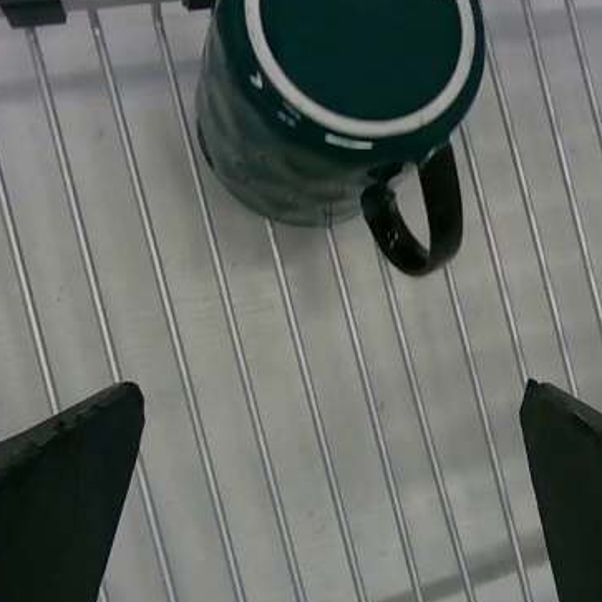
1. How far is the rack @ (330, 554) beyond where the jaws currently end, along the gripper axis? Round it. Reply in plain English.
Moving straight along its axis, the tool tip reaches the level of the rack @ (330, 554) after 4 centimetres.
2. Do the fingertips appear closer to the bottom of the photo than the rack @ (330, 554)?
No.
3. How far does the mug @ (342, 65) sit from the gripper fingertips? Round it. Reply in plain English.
The mug @ (342, 65) is located 10 centimetres from the end effector's fingertips.
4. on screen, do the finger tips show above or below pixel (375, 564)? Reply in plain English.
In the picture, the finger tips are above pixel (375, 564).
